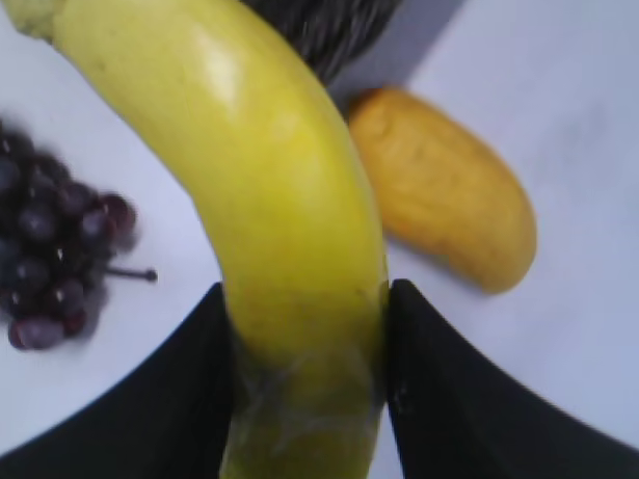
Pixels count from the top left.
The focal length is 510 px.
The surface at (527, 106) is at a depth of 295 mm.
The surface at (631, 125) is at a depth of 292 mm.
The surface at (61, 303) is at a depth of 297 mm.
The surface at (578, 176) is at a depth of 294 mm.
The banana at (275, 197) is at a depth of 85 mm.
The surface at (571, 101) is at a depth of 294 mm.
